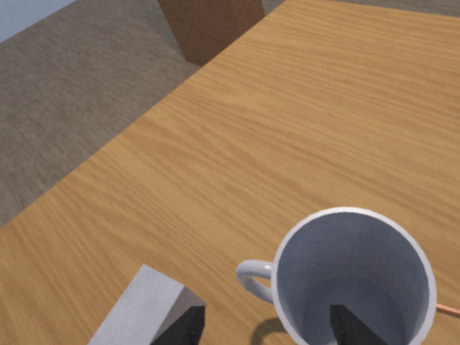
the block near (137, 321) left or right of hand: left
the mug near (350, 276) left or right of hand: right
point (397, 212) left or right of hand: right
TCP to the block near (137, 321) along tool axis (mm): 76
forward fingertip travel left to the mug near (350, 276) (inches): 4.2
